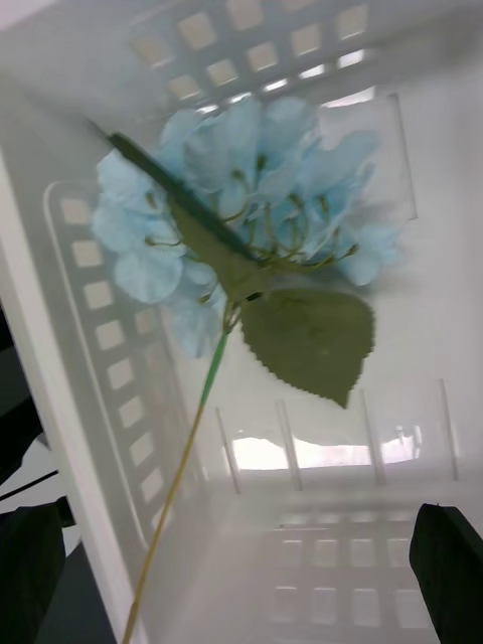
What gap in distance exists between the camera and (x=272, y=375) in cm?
28.1

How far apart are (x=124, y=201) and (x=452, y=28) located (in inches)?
8.05

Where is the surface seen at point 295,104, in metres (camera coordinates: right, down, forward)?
(0.032, -0.125, 0.225)

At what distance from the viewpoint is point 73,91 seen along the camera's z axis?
21.0 centimetres

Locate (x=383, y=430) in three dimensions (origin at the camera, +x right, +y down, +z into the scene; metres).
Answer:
(0.099, 0.074, 0.270)

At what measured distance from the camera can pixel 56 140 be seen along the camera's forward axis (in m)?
0.217

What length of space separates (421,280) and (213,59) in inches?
6.92

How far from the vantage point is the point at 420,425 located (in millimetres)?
264

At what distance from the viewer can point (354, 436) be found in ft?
0.906

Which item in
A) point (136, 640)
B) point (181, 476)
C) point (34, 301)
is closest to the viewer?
point (34, 301)

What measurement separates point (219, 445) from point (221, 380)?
0.052 meters

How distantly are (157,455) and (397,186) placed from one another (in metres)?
0.229

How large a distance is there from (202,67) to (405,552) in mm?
325

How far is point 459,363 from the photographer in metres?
0.251

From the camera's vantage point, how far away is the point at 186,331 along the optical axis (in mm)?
269

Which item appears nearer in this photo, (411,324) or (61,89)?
(61,89)

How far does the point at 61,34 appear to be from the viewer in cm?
17.3

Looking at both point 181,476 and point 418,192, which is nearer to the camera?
point 418,192

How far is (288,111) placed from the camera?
22.4 centimetres

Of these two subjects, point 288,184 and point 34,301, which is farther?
point 288,184

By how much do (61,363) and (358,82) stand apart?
23.1 centimetres

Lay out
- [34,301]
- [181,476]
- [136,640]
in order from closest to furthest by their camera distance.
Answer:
1. [34,301]
2. [136,640]
3. [181,476]

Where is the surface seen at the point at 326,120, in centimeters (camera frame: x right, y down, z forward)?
(5.4, -12.4, 24.1)
